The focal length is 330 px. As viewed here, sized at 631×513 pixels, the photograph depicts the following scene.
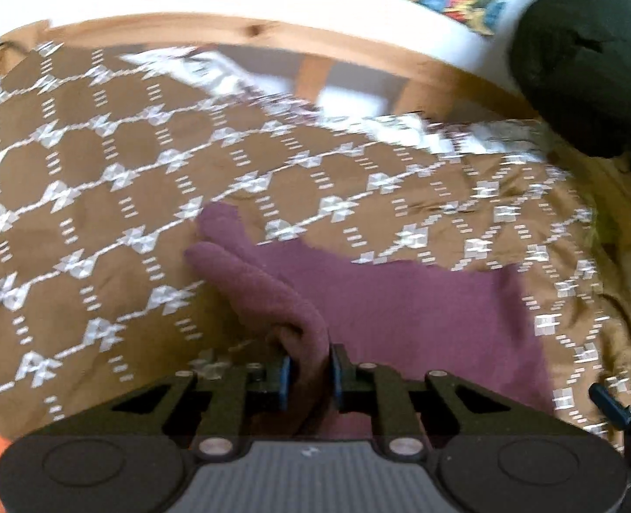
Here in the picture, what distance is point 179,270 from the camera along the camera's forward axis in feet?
0.98

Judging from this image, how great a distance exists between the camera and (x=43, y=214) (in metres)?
0.22

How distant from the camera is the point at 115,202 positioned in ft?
0.94

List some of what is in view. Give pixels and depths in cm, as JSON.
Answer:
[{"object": "maroon garment", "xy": [395, 302], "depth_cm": 32.5}, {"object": "brown bedspread", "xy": [89, 215], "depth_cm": 26.0}]

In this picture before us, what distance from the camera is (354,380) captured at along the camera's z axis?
3.97 inches

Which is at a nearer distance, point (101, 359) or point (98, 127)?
point (101, 359)

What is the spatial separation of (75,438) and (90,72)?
0.42 m

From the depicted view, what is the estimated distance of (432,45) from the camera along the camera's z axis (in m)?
0.49

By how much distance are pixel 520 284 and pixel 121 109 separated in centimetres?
51.6

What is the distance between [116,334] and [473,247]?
1.387 feet

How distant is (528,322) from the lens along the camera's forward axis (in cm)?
31.3

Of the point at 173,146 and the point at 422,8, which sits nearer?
the point at 173,146

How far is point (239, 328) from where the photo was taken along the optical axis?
0.28 meters

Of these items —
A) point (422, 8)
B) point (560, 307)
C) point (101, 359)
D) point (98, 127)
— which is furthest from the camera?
point (422, 8)

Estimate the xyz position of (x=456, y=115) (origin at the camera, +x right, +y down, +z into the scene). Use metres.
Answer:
(0.274, -0.279, 0.548)

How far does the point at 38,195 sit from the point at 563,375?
2.001 feet

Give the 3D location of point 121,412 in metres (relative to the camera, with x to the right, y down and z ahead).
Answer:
(-0.049, 0.038, 0.063)

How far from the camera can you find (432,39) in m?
0.48
